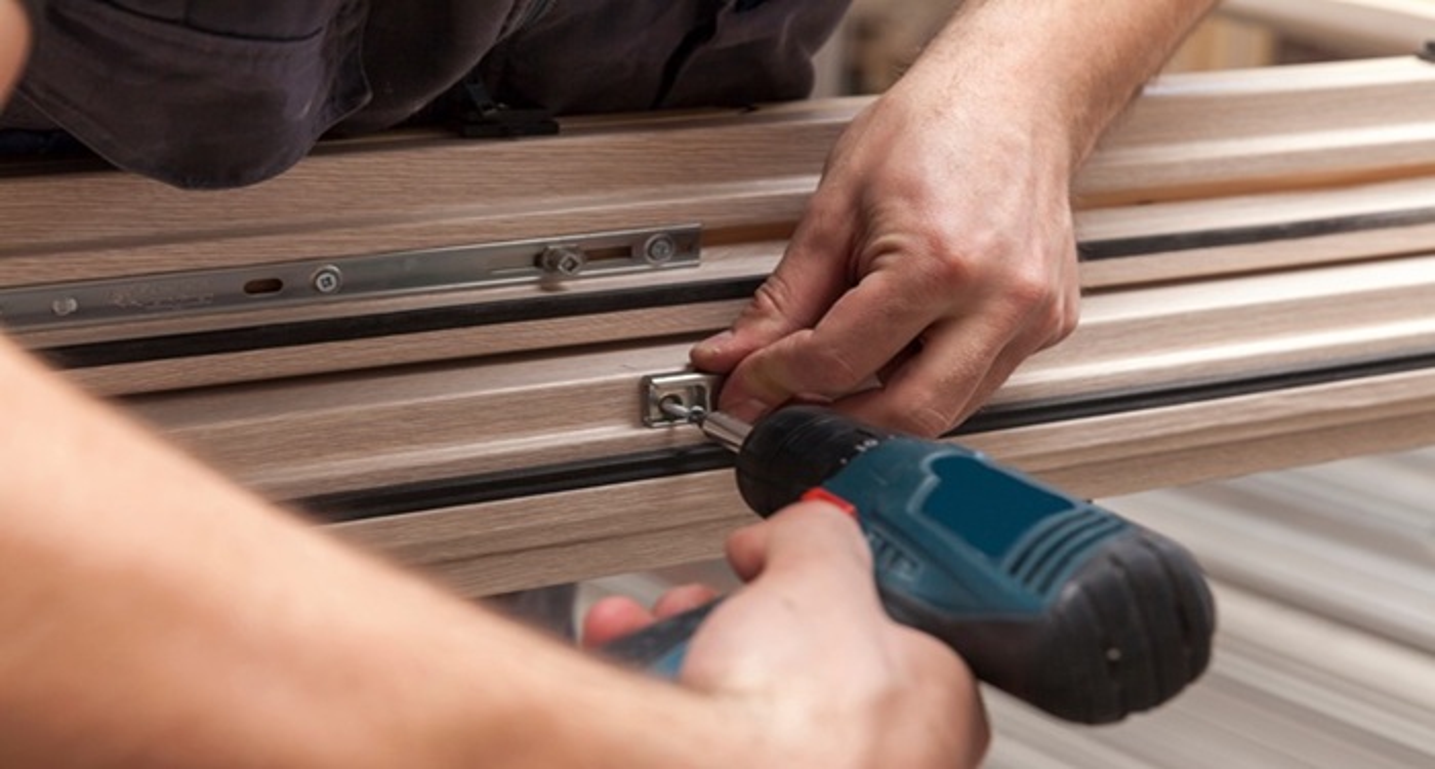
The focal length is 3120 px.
Seen from the camera, of the cordless drill and the drill bit the further one is the drill bit.
Seen from the camera, pixel 1021,275 lies at a depth of 114 cm.
Pixel 148,300 lies at roughly 110 cm from the camera.
Between pixel 1093,653 and pixel 183,247, the one closer to the camera is pixel 1093,653.
Straight-line distance, the cordless drill @ 980,564 to the drill bit @ 710,423: 24 cm.
